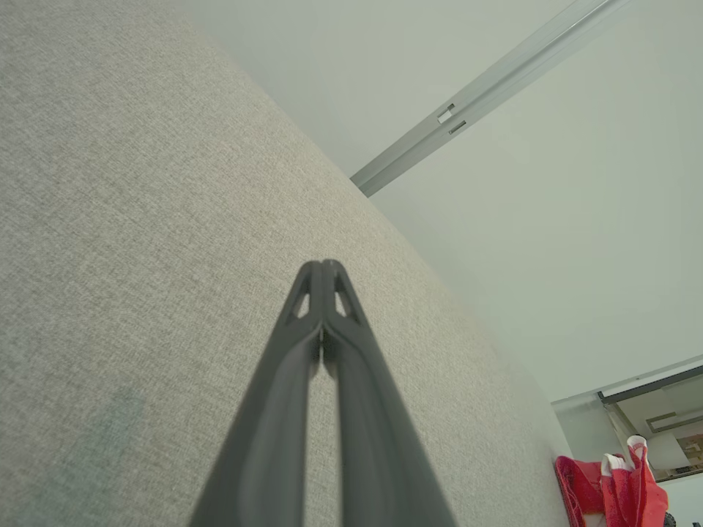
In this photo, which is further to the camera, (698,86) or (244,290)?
(698,86)

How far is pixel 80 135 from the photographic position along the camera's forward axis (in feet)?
0.542

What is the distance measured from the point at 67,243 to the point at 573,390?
134.5 centimetres

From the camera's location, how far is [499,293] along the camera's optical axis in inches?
37.49

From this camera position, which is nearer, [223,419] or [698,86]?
[223,419]

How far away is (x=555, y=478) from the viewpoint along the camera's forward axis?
47.3 centimetres

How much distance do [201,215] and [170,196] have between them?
0.066 ft

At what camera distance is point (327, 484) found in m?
0.191

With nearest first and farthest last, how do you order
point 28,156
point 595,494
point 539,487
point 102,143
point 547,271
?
point 28,156
point 102,143
point 539,487
point 595,494
point 547,271

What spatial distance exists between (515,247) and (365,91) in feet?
1.631

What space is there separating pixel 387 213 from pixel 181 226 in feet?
2.220

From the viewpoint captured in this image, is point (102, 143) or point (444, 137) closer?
point (102, 143)

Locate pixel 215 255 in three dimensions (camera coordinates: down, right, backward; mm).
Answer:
(-5, -79, -198)

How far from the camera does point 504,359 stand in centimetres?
55.2

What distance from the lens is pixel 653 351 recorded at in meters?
1.026

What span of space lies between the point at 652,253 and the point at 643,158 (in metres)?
0.248

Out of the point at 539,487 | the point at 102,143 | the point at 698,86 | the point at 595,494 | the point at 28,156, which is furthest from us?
the point at 698,86

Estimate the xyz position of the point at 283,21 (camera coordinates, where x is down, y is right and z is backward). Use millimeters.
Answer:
(-425, -117, -589)

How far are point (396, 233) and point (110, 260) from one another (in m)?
0.358

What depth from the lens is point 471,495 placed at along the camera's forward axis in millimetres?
290

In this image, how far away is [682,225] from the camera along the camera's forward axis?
2.634 feet

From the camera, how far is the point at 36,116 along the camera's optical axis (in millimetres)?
150

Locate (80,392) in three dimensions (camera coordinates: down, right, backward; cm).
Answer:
(4.9, -10.2, -12.2)
